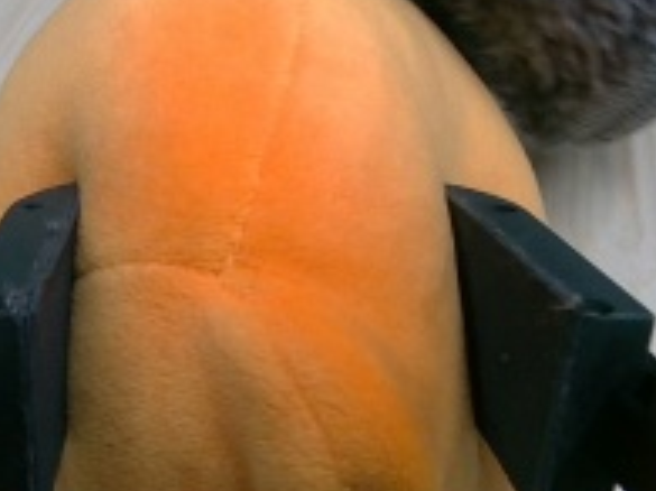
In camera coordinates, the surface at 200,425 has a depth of 7.9 centimetres.
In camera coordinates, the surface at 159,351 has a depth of 8.0 centimetres.
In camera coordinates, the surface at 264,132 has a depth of 8.3 centimetres.
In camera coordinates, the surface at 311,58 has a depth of 8.8 centimetres.
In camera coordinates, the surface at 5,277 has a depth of 7.0 centimetres.
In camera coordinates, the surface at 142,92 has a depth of 8.5 centimetres.
